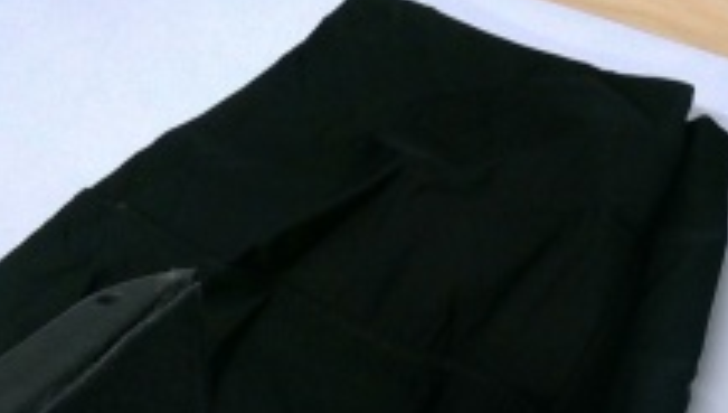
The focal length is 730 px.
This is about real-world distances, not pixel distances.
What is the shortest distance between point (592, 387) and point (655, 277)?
1.38 inches

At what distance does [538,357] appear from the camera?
0.492ft

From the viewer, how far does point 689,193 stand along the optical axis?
174 mm

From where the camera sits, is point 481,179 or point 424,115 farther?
point 424,115

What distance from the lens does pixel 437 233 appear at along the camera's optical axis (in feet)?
0.589

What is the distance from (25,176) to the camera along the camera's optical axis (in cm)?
29.2

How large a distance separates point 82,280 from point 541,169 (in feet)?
0.457

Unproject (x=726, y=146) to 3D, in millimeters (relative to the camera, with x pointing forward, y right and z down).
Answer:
(182, 96, -16)

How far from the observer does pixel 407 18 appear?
252mm

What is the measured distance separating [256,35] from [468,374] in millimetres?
187

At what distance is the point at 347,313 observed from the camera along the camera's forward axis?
7.32 inches

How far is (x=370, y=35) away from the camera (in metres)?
0.258

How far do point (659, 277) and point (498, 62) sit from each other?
92 millimetres

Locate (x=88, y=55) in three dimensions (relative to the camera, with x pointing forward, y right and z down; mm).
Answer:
(327, -111, -62)

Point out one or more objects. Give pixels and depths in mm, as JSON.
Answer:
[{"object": "cloth", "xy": [451, 253], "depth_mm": 175}]

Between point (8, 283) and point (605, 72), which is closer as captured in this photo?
point (605, 72)

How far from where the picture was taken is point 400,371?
16.7 centimetres

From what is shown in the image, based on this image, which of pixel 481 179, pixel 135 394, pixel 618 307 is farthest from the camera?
pixel 481 179
